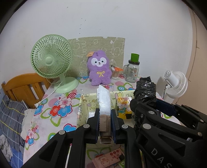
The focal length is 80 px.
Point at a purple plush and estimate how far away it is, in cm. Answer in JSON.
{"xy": [99, 70], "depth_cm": 44.5}
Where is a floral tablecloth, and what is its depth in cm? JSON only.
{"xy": [58, 108], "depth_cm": 32.5}
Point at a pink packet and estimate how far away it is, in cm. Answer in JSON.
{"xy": [108, 157], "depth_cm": 16.7}
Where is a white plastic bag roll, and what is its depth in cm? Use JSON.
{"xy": [104, 101], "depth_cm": 12.0}
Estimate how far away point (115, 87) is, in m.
0.463
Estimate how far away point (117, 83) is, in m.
0.495
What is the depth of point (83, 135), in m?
0.061
